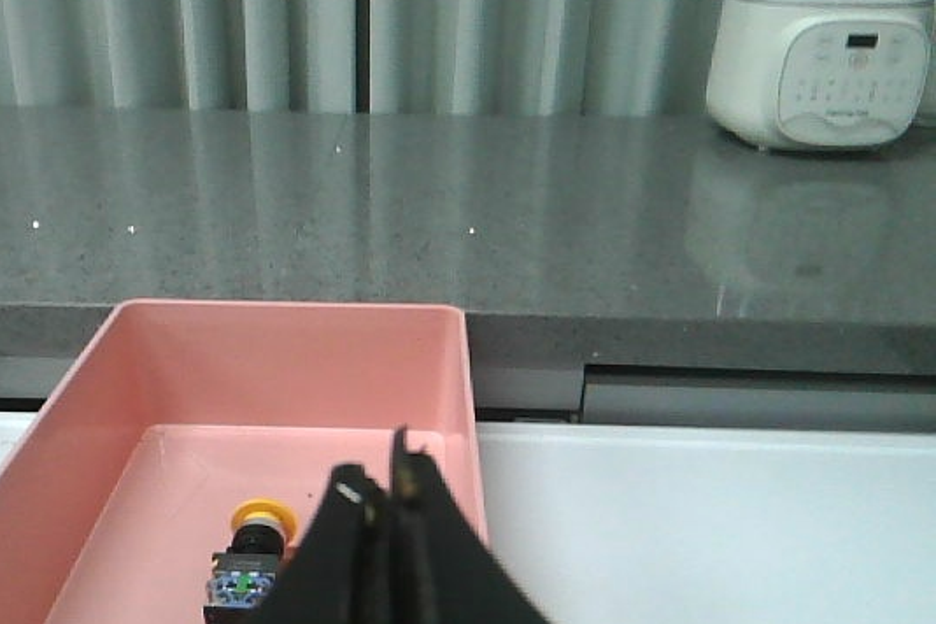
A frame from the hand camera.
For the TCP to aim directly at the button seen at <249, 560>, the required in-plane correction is 69 mm to the left and 227 mm down.
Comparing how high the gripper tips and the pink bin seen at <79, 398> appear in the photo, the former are lower.
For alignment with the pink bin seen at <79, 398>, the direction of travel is left.
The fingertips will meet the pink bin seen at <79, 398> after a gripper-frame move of 179 mm to the left, 172 mm down and 363 mm forward.
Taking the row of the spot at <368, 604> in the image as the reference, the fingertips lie above it.
